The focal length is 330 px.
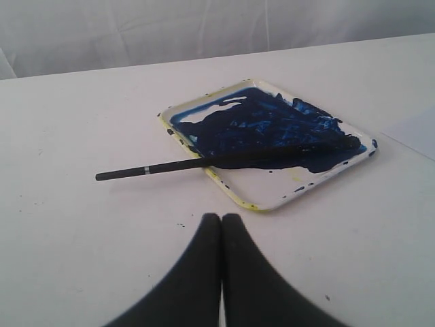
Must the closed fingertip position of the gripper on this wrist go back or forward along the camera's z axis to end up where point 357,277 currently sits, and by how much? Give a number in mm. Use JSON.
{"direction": "forward", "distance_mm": 147}

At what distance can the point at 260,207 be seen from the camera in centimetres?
32.3

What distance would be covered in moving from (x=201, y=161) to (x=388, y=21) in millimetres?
611

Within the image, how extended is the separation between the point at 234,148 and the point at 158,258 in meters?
0.17

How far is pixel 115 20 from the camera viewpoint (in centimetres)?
71.6

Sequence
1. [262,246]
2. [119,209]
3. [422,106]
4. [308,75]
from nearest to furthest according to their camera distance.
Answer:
[262,246] < [119,209] < [422,106] < [308,75]

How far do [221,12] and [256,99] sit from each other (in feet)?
0.95

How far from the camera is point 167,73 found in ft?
2.14

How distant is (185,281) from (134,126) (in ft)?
1.48

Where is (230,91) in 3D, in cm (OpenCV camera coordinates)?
(2.2, -9.4, 55.3)

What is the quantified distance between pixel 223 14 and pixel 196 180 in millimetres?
466

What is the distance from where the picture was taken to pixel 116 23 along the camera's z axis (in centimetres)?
72.1

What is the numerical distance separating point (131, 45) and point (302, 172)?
0.53 meters

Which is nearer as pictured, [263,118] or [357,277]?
[357,277]

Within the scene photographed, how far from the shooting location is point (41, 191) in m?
0.40

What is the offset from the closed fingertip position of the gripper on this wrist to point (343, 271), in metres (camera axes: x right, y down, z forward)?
(0.101, 0.067, 0.153)

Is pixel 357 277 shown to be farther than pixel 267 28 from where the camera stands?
No

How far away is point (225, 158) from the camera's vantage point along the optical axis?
0.39 metres

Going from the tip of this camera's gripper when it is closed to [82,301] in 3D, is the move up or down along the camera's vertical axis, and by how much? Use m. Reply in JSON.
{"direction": "down", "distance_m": 0.091}

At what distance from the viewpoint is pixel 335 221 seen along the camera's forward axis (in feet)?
1.03

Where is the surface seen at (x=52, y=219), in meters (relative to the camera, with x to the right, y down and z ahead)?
(-0.172, 0.075, 0.354)

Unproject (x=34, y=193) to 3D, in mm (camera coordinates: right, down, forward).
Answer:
(-212, 52, 394)

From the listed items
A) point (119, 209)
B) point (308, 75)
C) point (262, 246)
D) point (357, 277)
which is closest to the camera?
point (357, 277)

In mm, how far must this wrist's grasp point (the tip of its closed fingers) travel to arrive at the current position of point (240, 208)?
223

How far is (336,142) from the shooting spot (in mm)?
410

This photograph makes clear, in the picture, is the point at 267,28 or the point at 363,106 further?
the point at 267,28

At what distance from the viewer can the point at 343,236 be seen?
300mm
